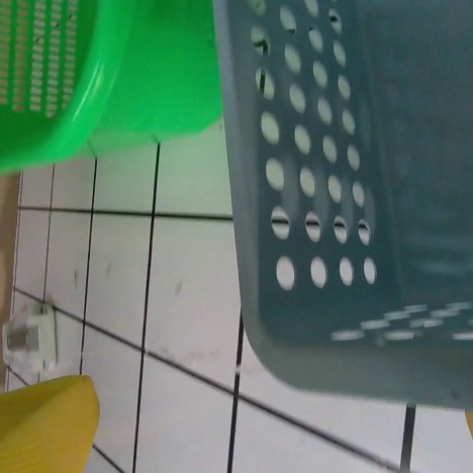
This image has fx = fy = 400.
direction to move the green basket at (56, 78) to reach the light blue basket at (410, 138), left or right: right
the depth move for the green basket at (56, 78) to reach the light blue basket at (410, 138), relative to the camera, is closer
